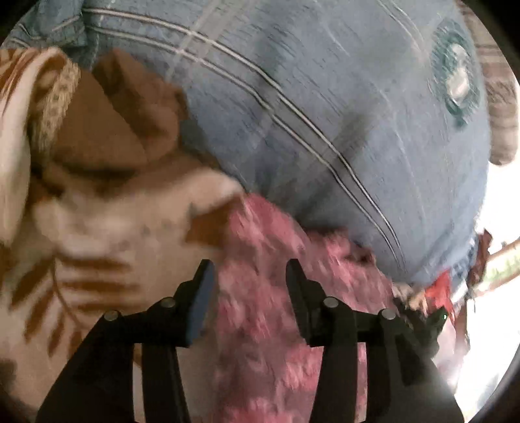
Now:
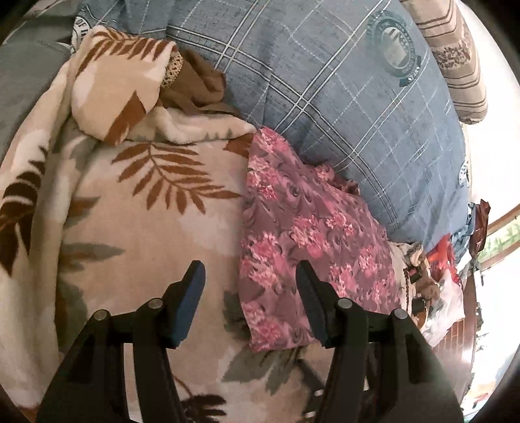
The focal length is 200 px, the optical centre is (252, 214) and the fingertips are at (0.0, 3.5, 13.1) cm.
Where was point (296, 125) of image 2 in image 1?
[310, 187]
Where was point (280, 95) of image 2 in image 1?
[292, 138]
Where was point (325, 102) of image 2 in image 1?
[362, 154]
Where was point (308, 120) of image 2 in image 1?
[330, 181]
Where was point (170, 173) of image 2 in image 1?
[89, 315]
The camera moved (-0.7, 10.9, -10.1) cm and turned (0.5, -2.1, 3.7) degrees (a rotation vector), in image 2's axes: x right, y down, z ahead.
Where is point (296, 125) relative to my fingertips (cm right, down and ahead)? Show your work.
In image 1: (310, 187)
Lens distortion: too large to triangulate
Depth by eye ≈ 28.6 cm
Right of the camera ≈ 6.9 cm
Down from the camera ≈ -13.9 cm
From the fingertips = (right, down, depth) - fingertips = (6.9, -13.9, 28.6) - (0.0, 3.5, 13.1) = (6.9, -17.4, 15.5) cm
Is that point where the fingertips would close? no
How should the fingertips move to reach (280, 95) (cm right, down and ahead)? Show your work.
In image 1: (292, 138)
Lens distortion: too large to triangulate
Depth by eye ≈ 24.8 cm
Right of the camera ≈ 4.1 cm
Down from the camera ≈ -17.0 cm
From the fingertips = (right, down, depth) - fingertips = (4.1, -17.0, 24.8) - (0.0, 3.5, 13.1) = (4.1, -20.5, 11.7) cm
Is that point where the fingertips would close? no
